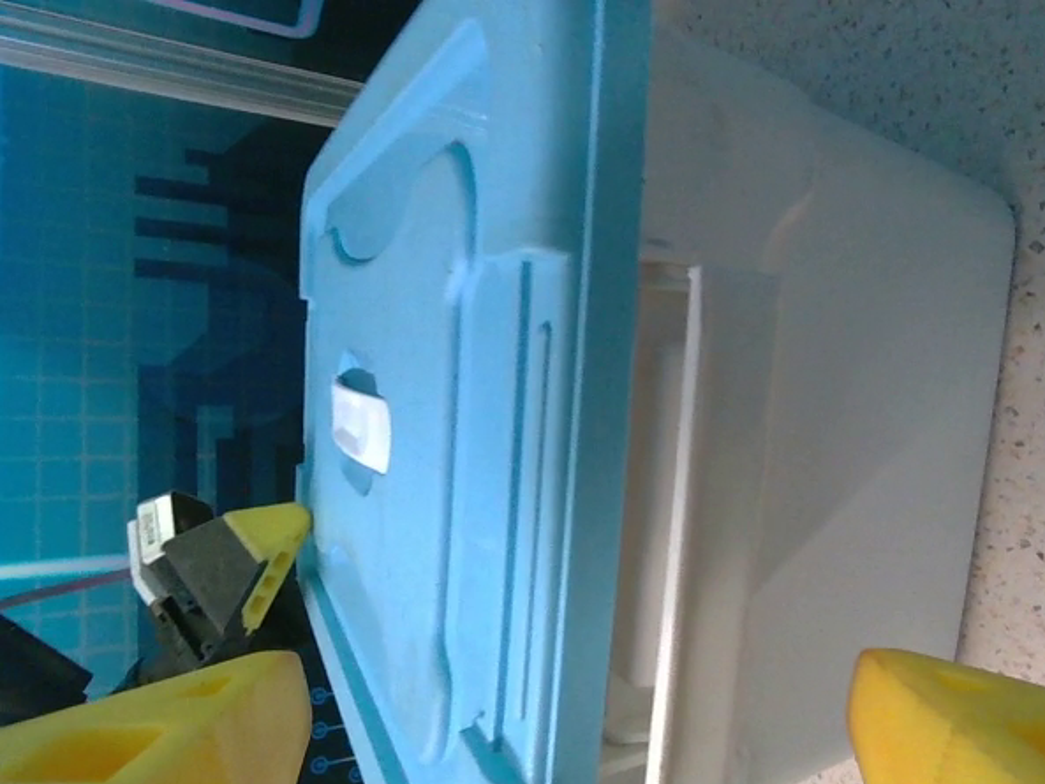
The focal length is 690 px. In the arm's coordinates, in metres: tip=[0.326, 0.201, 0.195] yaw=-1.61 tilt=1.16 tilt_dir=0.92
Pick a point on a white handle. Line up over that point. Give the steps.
White handle: pixel (362, 418)
Going straight down, the gripper lands at: (616, 680)
Error right in the picture ≈ -0.160 m
Error up in the picture ≈ 0.053 m
Picture right, in the arm's axes = (cos(yaw), sin(yaw)) = (cos(-1.61), sin(-1.61)) = (-0.039, -0.999)
Picture up, in the arm's axes = (-sin(yaw), cos(yaw)) = (0.999, -0.039)
Move = error right · picture right + error up · picture up = -0.160 · (-0.039, -0.999) + 0.053 · (0.999, -0.039) = (0.059, 0.158) m
Goal = tip + move = (0.326, 0.201) + (0.059, 0.158) = (0.385, 0.359) m
Distance to move = √(0.059² + 0.158²) = 0.169 m
Already lined up (within 0.02 m)? 0.169 ≥ 0.02, so no
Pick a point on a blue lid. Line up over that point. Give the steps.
Blue lid: pixel (490, 436)
Going straight down, the gripper lands at: (616, 680)
Error right in the picture ≈ -0.044 m
Error up in the picture ≈ 0.037 m
Picture right, in the arm's axes = (cos(yaw), sin(yaw)) = (cos(-1.61), sin(-1.61)) = (-0.039, -0.999)
Picture up, in the arm's axes = (-sin(yaw), cos(yaw)) = (0.999, -0.039)
Move = error right · picture right + error up · picture up = -0.044 · (-0.039, -0.999) + 0.037 · (0.999, -0.039) = (0.039, 0.043) m
Goal = tip + move = (0.326, 0.201) + (0.039, 0.043) = (0.365, 0.244) m
Distance to move = √(0.039² + 0.043²) = 0.058 m
Already lined up (within 0.02 m)? 0.058 ≥ 0.02, so no
